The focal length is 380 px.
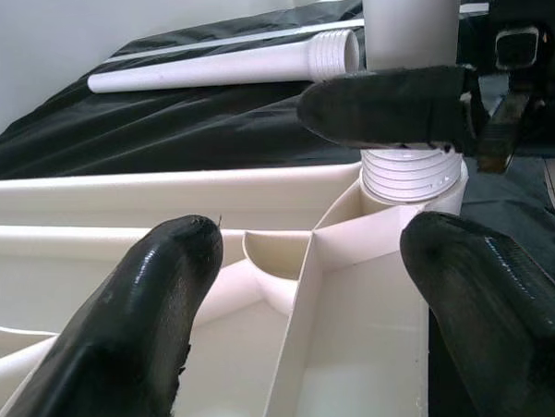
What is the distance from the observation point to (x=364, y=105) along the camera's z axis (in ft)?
0.43

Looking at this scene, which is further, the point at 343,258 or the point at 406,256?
the point at 343,258

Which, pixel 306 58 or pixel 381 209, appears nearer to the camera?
pixel 381 209

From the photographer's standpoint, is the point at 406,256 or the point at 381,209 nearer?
the point at 406,256

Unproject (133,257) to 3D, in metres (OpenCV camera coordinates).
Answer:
(-0.028, 0.009, 0.072)

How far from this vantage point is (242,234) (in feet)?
0.61

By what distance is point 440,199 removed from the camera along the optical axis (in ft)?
0.54

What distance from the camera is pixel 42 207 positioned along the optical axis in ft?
0.96

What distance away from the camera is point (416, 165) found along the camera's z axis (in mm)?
161

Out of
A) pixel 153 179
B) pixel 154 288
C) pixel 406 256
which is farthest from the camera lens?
pixel 153 179

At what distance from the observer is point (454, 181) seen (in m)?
0.17

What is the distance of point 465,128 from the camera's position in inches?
4.80

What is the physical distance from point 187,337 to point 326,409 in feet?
0.27

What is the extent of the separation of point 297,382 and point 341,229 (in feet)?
0.21

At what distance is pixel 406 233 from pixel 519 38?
0.08 meters

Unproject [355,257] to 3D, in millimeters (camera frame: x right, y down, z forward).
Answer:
(36, 23, 173)

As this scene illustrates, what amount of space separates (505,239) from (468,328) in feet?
0.06

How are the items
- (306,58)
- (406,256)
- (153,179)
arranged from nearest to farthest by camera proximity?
(406,256), (153,179), (306,58)

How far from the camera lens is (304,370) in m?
0.15

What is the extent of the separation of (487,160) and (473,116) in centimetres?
1.5

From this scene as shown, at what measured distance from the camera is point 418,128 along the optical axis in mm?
125

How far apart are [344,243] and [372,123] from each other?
2.23 inches

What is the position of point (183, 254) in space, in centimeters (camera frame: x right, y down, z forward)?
(-1.9, 0.9, 7.7)
